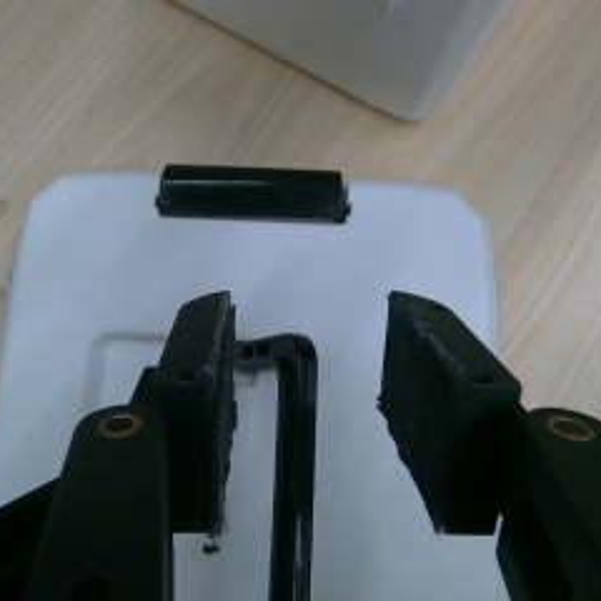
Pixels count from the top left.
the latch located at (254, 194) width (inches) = 0.8
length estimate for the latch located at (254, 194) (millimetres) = 69
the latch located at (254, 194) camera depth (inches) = 7.8
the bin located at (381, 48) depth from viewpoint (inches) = 7.6
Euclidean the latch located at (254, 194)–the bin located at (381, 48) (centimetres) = 6.9
